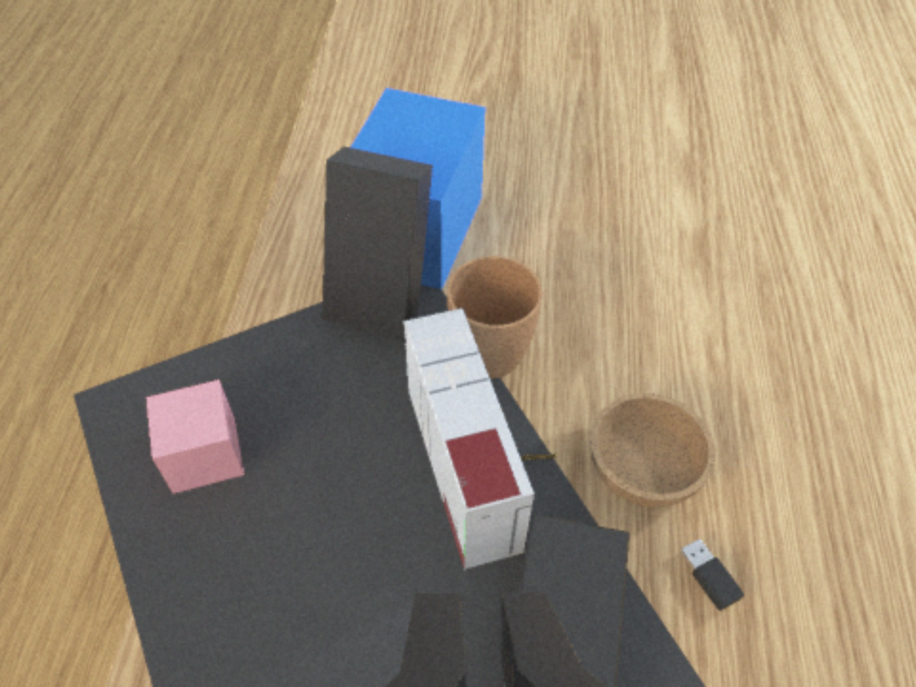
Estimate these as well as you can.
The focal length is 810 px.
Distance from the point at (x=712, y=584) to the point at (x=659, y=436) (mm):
89
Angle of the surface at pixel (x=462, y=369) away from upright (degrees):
90
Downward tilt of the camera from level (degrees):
53
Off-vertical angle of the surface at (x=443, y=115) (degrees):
90
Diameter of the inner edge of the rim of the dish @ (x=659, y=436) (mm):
59
